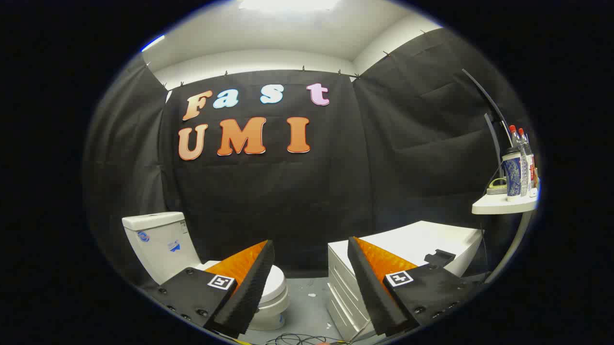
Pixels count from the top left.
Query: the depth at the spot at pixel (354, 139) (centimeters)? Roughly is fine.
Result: 129 cm
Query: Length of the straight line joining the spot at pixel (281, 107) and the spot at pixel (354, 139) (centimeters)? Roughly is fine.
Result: 70 cm
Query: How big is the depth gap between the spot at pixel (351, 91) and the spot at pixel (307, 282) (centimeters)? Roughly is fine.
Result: 39 cm
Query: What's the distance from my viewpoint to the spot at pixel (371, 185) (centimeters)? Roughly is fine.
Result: 126 cm
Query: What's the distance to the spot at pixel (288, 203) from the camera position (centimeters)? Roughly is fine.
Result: 117 cm
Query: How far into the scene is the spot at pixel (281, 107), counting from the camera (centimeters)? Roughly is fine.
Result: 127 cm
